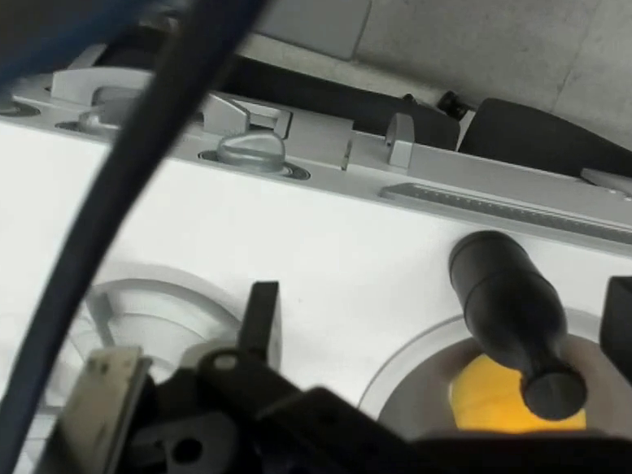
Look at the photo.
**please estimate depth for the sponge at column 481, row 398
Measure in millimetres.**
284 mm

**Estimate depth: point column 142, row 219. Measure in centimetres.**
27.1 cm

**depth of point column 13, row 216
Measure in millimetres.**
272 mm

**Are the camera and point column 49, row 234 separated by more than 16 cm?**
yes

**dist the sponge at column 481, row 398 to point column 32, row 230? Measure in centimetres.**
22.3 cm

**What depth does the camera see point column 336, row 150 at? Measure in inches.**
15.6 in

